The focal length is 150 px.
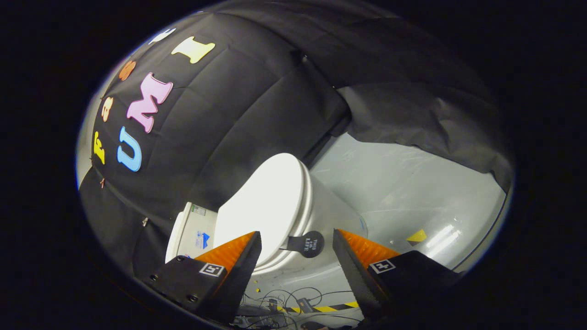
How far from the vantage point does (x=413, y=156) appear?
1.686 ft

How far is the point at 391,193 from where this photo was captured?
1.717 feet

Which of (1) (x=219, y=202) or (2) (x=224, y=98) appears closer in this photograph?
(2) (x=224, y=98)

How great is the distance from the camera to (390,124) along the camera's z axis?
0.625 metres

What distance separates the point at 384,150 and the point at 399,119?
0.198 metres

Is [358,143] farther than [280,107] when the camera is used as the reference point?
Yes

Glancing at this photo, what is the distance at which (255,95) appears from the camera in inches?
24.01

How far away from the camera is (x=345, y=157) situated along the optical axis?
0.821 m

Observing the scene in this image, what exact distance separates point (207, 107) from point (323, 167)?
0.762 m

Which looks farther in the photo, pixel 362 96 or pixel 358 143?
pixel 358 143

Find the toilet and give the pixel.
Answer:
[321, 220]

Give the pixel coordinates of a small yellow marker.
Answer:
[417, 236]

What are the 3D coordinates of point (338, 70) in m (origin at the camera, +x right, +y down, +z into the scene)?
(0.201, -0.569, 0.555)

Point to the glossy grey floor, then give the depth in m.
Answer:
(412,183), 0.471 m

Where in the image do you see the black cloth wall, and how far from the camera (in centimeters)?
[238, 114], 64.1 centimeters

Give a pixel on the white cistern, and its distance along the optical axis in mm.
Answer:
(190,229), 397 mm

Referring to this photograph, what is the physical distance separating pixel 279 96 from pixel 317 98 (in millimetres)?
202

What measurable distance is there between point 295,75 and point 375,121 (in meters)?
0.505

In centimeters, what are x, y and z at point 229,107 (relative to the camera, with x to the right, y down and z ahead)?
(-32.9, -35.5, 60.6)

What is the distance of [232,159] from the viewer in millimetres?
767

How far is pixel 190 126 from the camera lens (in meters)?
0.596

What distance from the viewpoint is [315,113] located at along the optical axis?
29.29 inches
